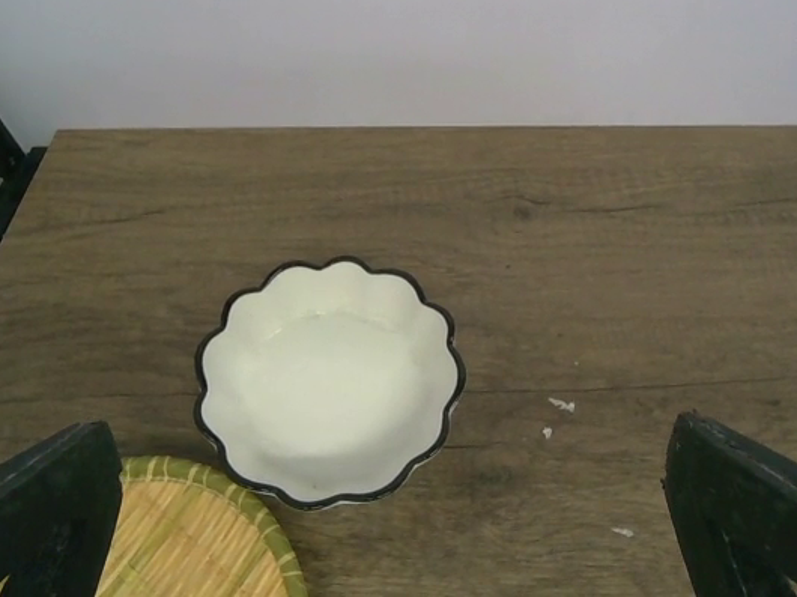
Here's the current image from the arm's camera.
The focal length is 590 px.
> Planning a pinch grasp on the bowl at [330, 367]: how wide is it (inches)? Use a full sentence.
The physical width of the bowl at [330, 367] comes out to 5.4 inches.
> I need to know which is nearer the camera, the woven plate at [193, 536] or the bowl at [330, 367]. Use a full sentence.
Of the woven plate at [193, 536] and the bowl at [330, 367], nearest the camera position is the woven plate.
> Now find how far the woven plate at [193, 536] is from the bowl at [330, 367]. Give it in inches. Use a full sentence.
The Euclidean distance from the bowl at [330, 367] to the woven plate at [193, 536] measures 4.4 inches.
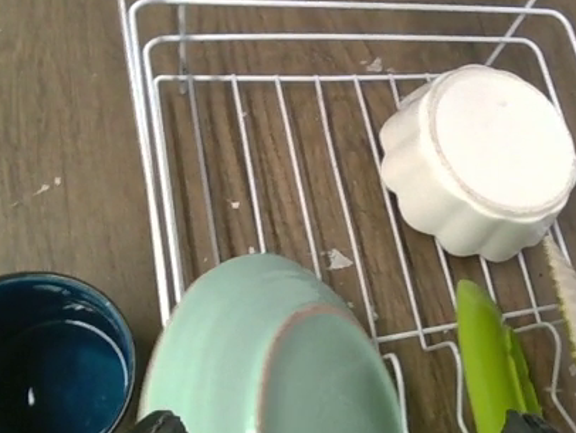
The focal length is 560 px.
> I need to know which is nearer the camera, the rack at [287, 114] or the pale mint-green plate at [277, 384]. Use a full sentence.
Of the rack at [287, 114] and the pale mint-green plate at [277, 384], nearest the camera position is the pale mint-green plate.
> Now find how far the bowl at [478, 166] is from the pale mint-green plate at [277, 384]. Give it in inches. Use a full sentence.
The Euclidean distance from the pale mint-green plate at [277, 384] to the bowl at [478, 166] measures 8.1 inches.
